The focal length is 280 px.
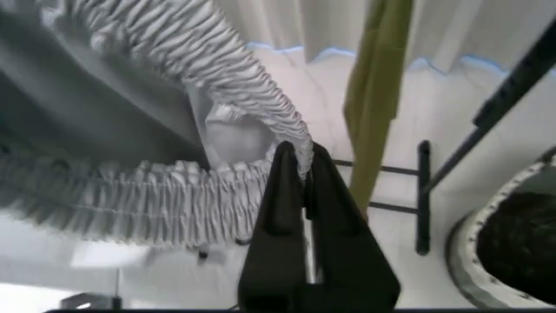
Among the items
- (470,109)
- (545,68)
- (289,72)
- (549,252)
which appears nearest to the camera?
(545,68)

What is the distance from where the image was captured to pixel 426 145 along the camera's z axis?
1.02 m

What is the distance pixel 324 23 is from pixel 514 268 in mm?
1115

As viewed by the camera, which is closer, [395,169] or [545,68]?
[545,68]

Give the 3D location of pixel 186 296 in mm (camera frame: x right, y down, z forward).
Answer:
(-314, 495, 985)

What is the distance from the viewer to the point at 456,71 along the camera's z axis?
117.9 centimetres

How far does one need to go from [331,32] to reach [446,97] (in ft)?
1.86

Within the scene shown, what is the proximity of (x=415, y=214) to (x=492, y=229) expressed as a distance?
0.727 ft

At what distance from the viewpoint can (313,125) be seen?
3.944 feet

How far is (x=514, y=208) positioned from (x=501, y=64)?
63.3 centimetres

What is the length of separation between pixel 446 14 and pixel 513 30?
0.829 feet

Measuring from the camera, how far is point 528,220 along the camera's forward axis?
0.85m

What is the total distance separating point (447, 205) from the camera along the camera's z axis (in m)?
0.96

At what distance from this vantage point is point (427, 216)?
0.93 metres

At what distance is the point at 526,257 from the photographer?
0.83 m

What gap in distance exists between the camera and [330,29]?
124.2 centimetres

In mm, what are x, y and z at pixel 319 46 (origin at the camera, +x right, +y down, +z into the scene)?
(209, -518, 1309)

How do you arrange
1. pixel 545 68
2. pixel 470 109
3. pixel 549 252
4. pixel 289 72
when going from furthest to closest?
pixel 289 72
pixel 470 109
pixel 549 252
pixel 545 68

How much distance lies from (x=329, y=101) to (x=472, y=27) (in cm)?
57.5

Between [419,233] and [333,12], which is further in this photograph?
[333,12]

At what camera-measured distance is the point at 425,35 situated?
3.507ft

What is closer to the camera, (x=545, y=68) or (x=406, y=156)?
(x=545, y=68)

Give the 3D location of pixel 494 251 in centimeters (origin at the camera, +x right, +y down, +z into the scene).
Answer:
(68.6, 29.6, 85.2)
